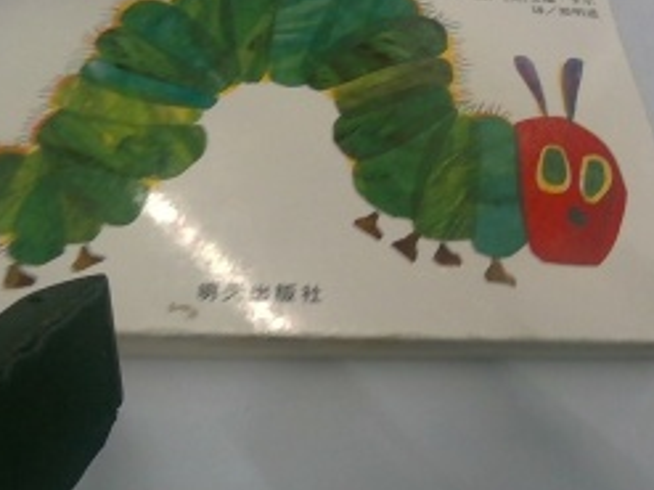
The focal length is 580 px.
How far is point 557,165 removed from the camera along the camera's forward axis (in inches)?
5.50

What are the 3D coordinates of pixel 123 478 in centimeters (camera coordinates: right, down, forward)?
(-4.1, 4.7, 11.6)

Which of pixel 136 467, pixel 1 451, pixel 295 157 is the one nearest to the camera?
pixel 1 451

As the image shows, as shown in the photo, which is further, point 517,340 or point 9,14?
point 9,14

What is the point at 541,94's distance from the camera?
15.2cm

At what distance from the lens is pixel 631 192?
138mm

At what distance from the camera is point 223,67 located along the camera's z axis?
15.2cm

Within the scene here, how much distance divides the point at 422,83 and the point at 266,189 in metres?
0.05

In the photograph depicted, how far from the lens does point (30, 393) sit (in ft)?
0.22

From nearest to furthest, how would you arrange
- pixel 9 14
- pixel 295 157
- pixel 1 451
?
pixel 1 451
pixel 295 157
pixel 9 14

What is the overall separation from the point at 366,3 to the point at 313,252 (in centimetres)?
8.2

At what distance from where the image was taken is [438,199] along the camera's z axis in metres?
0.13

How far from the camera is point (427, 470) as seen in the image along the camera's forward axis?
116 mm

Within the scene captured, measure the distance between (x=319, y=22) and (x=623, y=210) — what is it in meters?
0.09

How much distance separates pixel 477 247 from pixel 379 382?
3.7 centimetres

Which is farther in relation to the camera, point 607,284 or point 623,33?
point 623,33

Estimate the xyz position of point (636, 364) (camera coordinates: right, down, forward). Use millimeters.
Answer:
(70, 27, 126)

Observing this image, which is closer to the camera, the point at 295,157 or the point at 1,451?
the point at 1,451

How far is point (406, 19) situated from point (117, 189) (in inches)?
3.60

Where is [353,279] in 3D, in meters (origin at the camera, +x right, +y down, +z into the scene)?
(0.006, 0.007, 0.123)

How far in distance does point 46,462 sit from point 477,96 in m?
0.13

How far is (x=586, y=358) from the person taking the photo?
0.13m

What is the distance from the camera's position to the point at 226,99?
0.482ft
